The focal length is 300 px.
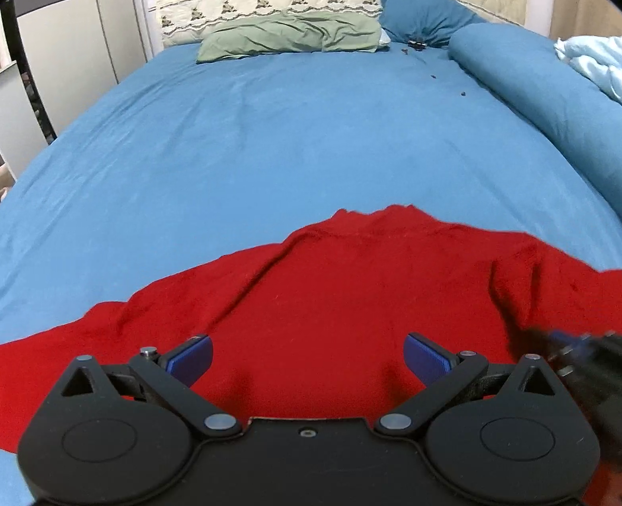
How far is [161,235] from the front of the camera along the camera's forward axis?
28.9 centimetres

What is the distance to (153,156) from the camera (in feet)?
1.321

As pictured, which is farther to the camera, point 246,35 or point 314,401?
point 246,35

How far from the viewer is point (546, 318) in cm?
20.0

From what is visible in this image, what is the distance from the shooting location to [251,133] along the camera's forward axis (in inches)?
16.77

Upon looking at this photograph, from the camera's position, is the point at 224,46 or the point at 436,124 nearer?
the point at 436,124

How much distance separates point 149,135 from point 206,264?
364 mm

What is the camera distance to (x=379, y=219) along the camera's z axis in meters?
0.287

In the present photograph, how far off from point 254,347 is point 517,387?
173 millimetres

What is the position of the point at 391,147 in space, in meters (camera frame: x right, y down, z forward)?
(0.114, -0.151, 0.391)

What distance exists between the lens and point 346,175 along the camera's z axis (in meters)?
0.346

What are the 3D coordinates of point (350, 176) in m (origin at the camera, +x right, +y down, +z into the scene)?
(0.047, -0.092, 0.346)

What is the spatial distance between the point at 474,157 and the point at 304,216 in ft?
0.930

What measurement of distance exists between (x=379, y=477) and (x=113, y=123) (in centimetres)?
76.7

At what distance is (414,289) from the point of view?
230 mm

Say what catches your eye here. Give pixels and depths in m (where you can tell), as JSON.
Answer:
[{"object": "red garment", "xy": [331, 295], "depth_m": 0.230}, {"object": "green pillow", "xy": [288, 38], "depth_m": 0.791}, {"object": "long rolled blue duvet", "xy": [550, 100]}, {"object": "bed", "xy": [272, 152], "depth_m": 0.384}]

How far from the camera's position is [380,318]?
0.215m

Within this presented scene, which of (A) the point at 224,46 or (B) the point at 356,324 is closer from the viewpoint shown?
(B) the point at 356,324
